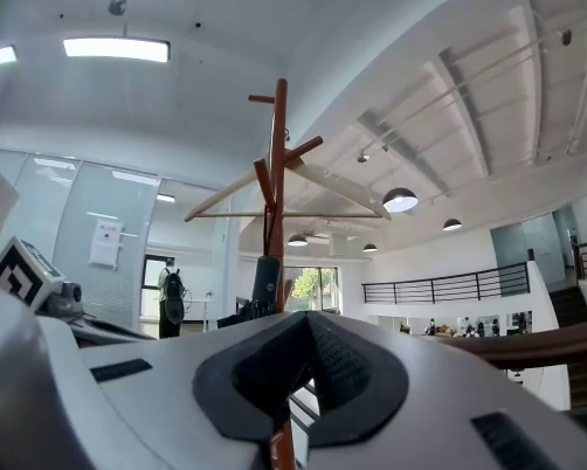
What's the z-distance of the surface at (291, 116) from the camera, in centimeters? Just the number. 142.5
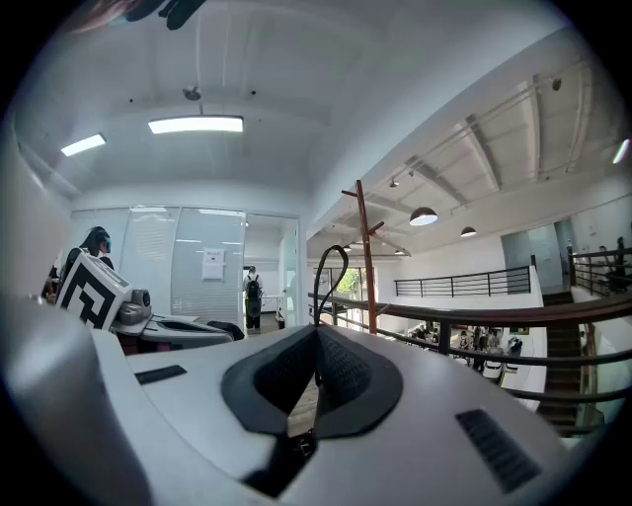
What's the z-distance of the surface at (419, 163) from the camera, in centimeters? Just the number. 266.2
